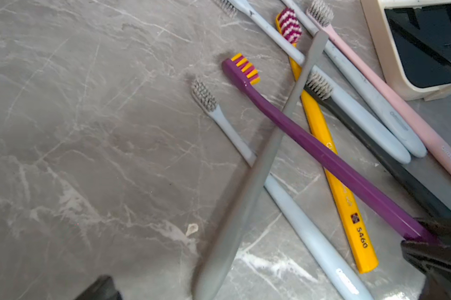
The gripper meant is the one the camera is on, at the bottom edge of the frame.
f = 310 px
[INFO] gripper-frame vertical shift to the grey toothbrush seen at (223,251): 6.7 centimetres down.
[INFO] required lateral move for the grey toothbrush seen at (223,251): Left.
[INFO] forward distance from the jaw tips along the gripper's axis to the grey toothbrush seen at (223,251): 7.2 centimetres.
